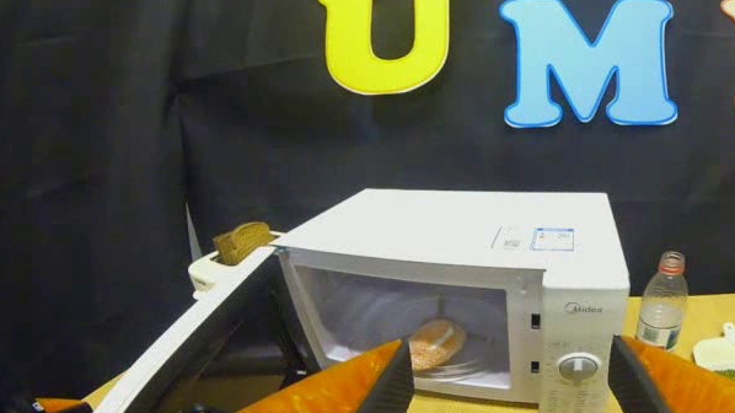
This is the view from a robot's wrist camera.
[INFO] lens-to-white microwave located at 504,285 distance: 35 cm
[INFO] lens-to-surface at 674,393 distance: 8 cm
[INFO] lens-to-surface at 589,123 distance: 62 cm
